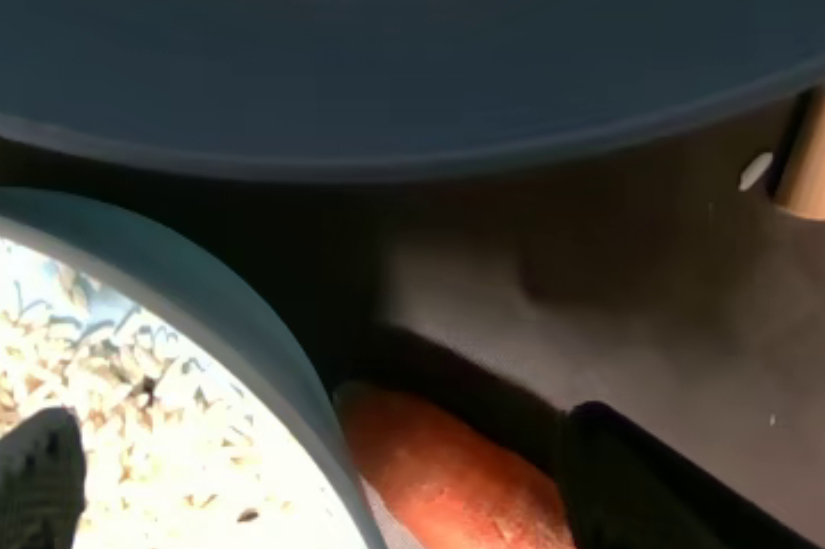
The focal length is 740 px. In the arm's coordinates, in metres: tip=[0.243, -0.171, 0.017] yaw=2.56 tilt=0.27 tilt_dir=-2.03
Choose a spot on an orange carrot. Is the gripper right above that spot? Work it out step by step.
Orange carrot: pixel (466, 493)
Spot straight below the gripper: (321, 363)
Gap right in the image: about 0.021 m
Gap up in the image: about -0.012 m
Image right, in the arm's axes = (cos(yaw), sin(yaw)) = (cos(2.56), sin(2.56)) = (-0.836, 0.549)
Image up, in the arm's axes = (-sin(yaw), cos(yaw)) = (-0.549, -0.836)
Move = gap right * image right + gap up * image up = 0.021 * (-0.836, 0.549) + (-0.012) * (-0.549, -0.836) = (-0.011, 0.022) m
Target = tip + move = (0.243, -0.171) + (-0.011, 0.022) = (0.232, -0.149) m
Distance to move = sqrt((-0.011)^2 + 0.022^2) = 0.025 m
Lined up (within 0.02 m)? 0.025 >= 0.02, so no
